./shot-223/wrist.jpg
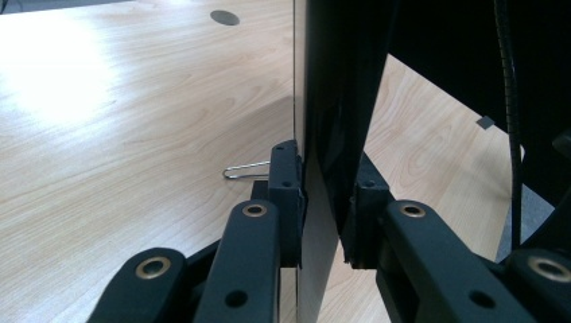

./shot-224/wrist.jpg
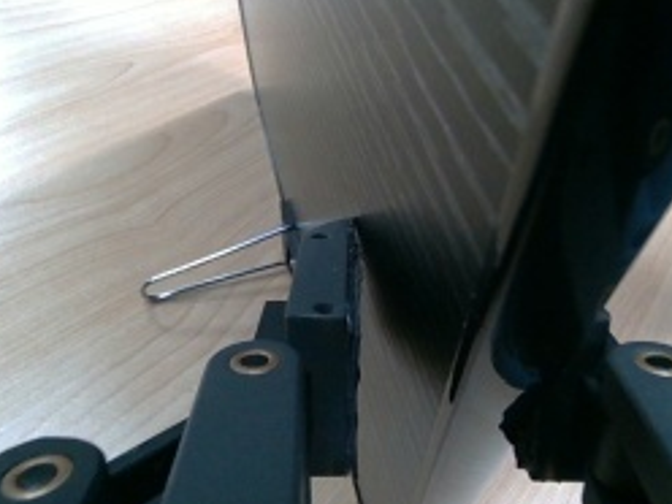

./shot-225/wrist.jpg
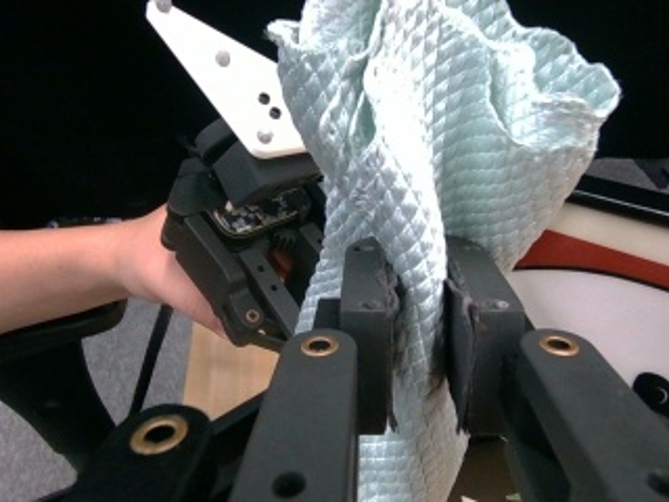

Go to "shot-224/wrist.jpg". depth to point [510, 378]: 7.4 centimetres.
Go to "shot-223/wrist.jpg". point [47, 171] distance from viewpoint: 24.3 centimetres.
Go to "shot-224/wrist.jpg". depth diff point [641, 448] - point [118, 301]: -19.2 centimetres.
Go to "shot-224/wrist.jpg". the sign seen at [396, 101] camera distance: 8.4 centimetres.
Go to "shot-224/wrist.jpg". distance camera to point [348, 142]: 13.7 centimetres.
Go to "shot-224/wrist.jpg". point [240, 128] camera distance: 35.3 centimetres.
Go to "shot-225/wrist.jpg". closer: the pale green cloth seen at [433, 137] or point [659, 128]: The pale green cloth seen at [433, 137].
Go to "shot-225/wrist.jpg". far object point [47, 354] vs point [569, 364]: Point [47, 354].
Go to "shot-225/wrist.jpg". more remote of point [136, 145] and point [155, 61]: Point [136, 145].
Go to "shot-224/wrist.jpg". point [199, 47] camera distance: 39.5 centimetres.
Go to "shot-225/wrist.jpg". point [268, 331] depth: 18.5 centimetres.
